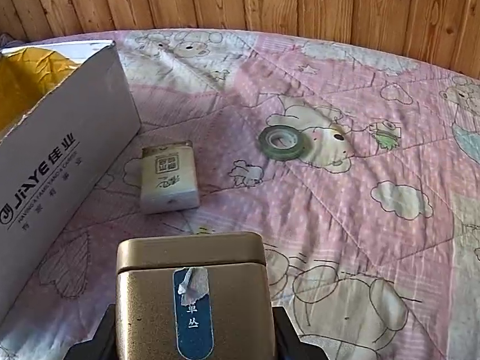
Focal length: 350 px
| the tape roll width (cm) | 5.6 |
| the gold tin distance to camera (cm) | 9.2 |
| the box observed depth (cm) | 29.0 |
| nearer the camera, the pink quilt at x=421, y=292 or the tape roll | pink quilt |
